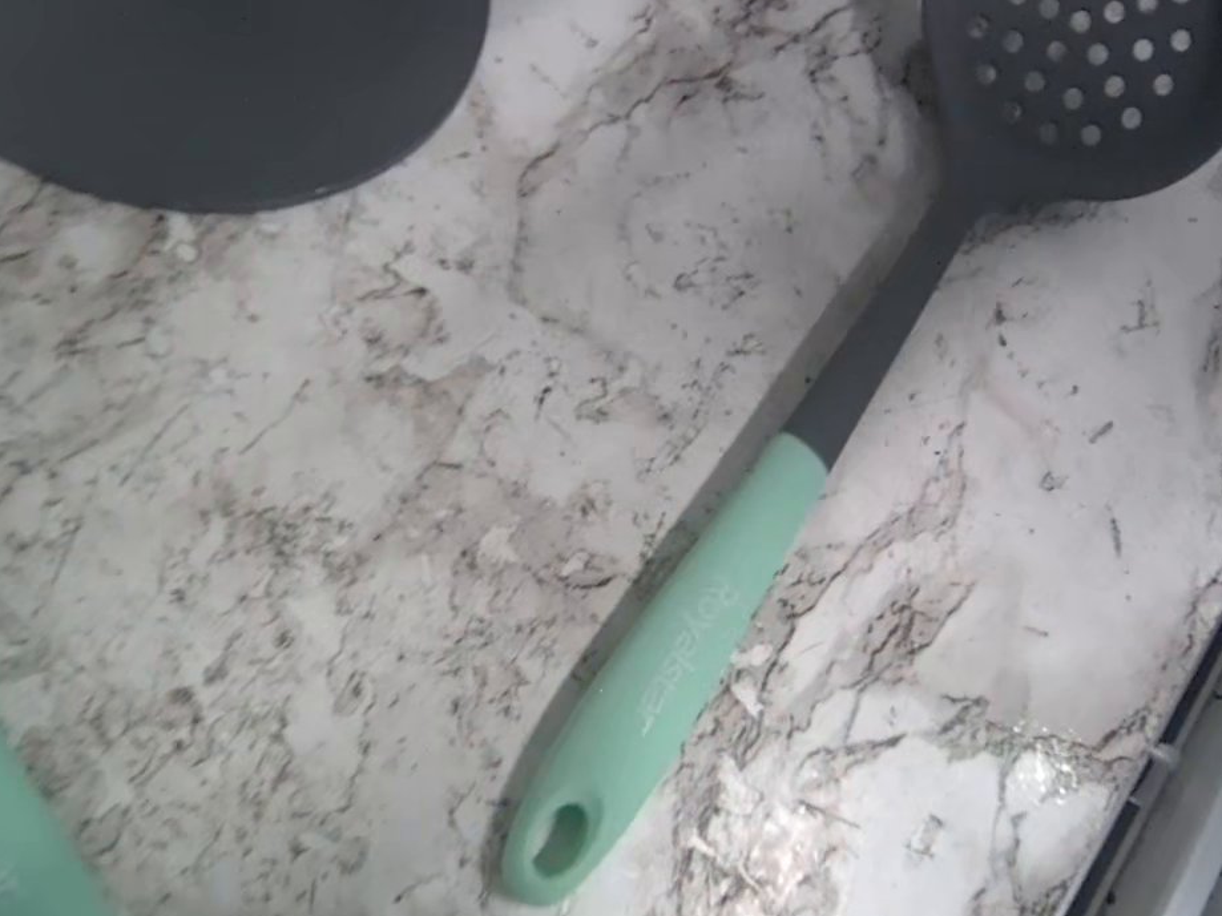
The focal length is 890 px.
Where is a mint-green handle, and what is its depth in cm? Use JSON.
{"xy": [614, 750], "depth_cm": 17.0}
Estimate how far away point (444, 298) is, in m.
0.192
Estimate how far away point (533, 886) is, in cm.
16.0
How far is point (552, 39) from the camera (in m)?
0.219
